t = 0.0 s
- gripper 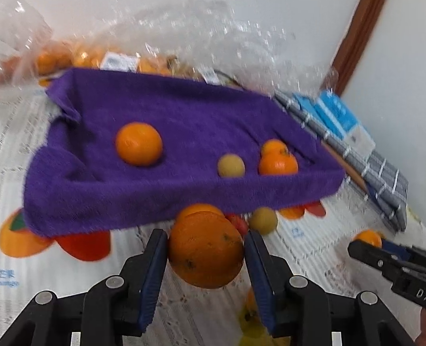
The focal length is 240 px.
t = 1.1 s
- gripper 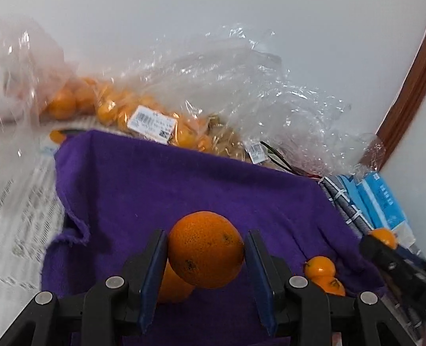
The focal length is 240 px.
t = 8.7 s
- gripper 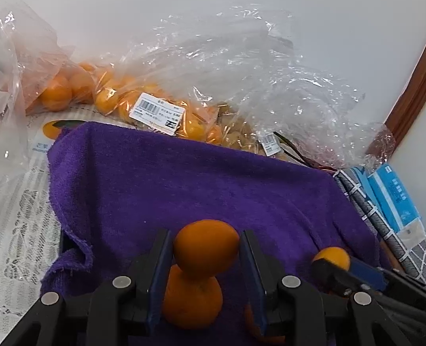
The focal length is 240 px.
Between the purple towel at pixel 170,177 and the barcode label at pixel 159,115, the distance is 9 centimetres.
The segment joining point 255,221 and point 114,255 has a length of 14 centimetres.
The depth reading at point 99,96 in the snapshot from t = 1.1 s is 29 centimetres.
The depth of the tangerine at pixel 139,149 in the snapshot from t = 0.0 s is 19 centimetres.
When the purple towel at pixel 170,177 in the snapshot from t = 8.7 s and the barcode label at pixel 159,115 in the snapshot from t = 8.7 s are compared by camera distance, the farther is the barcode label.
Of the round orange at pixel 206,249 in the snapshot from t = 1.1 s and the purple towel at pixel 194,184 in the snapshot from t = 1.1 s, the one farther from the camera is the purple towel.
